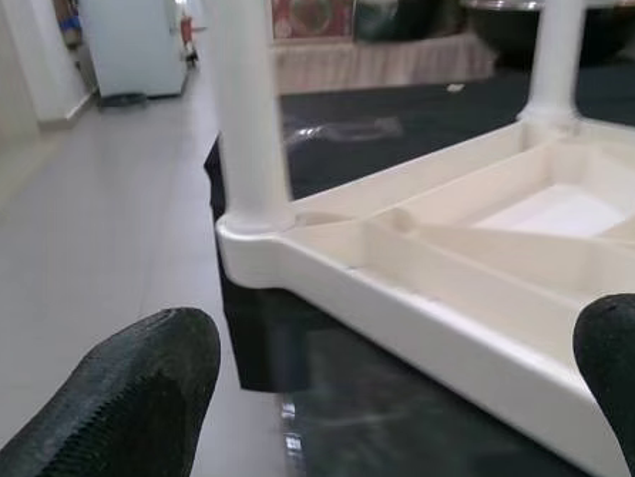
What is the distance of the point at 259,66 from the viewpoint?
305mm

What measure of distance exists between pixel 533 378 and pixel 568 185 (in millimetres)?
262

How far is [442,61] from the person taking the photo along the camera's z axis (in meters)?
1.24

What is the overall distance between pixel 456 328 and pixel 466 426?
0.04 metres

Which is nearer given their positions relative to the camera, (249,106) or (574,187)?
(249,106)

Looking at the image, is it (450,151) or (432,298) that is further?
(450,151)

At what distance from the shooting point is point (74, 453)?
0.06 m

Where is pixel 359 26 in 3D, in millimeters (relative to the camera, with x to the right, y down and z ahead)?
(89, -434, 1197)

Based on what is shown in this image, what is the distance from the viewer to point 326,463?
0.22 meters

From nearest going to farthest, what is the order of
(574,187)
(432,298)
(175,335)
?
(175,335), (432,298), (574,187)

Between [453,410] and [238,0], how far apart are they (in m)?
0.22

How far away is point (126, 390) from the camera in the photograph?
2.82 inches

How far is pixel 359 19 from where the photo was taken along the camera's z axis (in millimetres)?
1192

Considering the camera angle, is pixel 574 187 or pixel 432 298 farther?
pixel 574 187

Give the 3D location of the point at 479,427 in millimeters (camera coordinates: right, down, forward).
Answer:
(67, 78, 231)

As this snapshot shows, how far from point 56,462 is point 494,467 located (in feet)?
0.62

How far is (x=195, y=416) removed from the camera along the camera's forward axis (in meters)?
0.09

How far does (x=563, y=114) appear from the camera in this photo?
1.692 feet

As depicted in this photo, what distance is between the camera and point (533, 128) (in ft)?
1.67

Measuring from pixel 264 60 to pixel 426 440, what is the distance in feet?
0.67

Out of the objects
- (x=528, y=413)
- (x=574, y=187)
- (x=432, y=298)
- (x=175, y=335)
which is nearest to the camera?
(x=175, y=335)

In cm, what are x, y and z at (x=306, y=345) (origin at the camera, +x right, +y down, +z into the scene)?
(-0.5, 5.4, 29.1)
